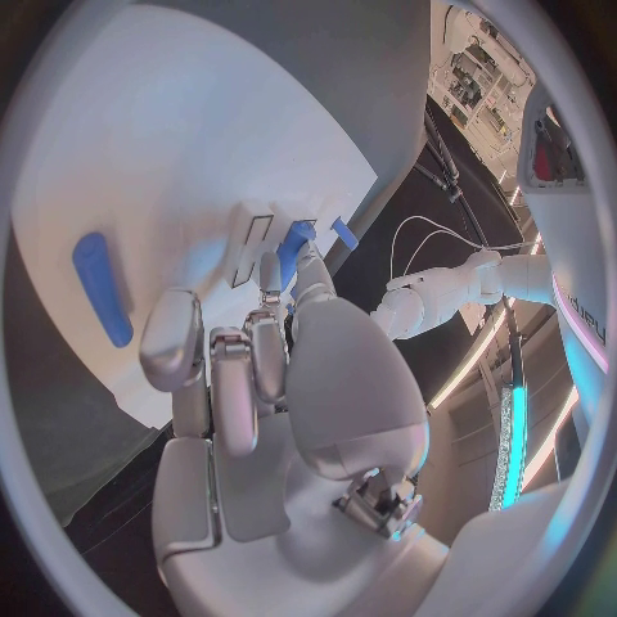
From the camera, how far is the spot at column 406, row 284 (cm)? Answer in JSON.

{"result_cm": 32.7}

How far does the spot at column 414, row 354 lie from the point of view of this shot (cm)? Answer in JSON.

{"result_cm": 96.2}

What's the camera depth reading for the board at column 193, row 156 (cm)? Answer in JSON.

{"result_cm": 5.2}

